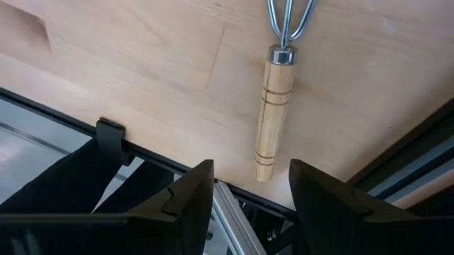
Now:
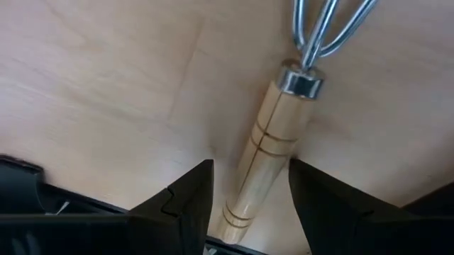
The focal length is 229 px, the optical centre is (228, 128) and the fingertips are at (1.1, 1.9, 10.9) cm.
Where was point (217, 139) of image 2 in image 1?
[241, 105]
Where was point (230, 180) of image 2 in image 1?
[253, 133]
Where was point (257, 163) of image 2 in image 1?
[266, 113]
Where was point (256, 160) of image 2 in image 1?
[266, 111]
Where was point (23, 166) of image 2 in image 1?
[113, 125]
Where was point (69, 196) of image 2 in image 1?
[138, 151]
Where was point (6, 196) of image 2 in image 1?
[101, 148]
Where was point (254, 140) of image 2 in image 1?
[262, 97]
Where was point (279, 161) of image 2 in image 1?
[280, 109]
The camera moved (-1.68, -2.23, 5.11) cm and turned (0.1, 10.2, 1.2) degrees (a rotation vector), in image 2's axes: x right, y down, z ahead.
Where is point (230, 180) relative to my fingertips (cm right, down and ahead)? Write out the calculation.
Match in image 1: (253, 133)
Lens distortion: small
Without the rotation = (253, 133) rotated by (-0.1, -10.2, -1.2) degrees = (212, 133)
Disparity in y = 133 - 180 = -47 px
Pixels from centre = 133 - 128 = 5 px
Depth = (focal length × move down - pixels from centre × move ahead) / disparity = (229 × (-2.23) - 5 × 5.11) / (-47) = (-510.67 - 25.55) / (-47) = -536.22 / (-47) = 11.4 cm
Right of the camera = (x - centre x) × depth / focal length = (230 - 228) × 11.4 / 229 = 0.1 cm
Down from the camera = (y - centre y) × depth / focal length = (180 - 128) × 11.4 / 229 = 2.6 cm
Offset = (right, down, depth) - fingertips = (0.1, 2.6, 11.4) - (1.1, 1.9, 10.9) = (-1.0, 0.7, 0.5) cm
Between the fingers? yes
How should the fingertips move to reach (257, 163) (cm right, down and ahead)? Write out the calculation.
Match in image 1: (266, 113)
Lens distortion: small
Without the rotation = (266, 113) rotated by (-0.1, -10.2, -1.2) degrees = (225, 113)
Disparity in y = 113 - 163 = -50 px
Pixels from centre = 113 - 128 = -15 px
Depth = (focal length × move down - pixels from centre × move ahead) / disparity = (229 × (-2.23) - (-15) × 5.11) / (-50) = (-510.67 - (-76.65)) / (-50) = -434.02 / (-50) = 8.7 cm
Right of the camera = (x - centre x) × depth / focal length = (257 - 228) × 8.7 / 229 = 1.1 cm
Down from the camera = (y - centre y) × depth / focal length = (163 - 128) × 8.7 / 229 = 1.3 cm
Offset = (right, down, depth) - fingertips = (1.1, 1.3, 8.7) - (1.1, 1.9, 10.9) = (0.0, -0.6, -2.2) cm
Between the fingers? maybe
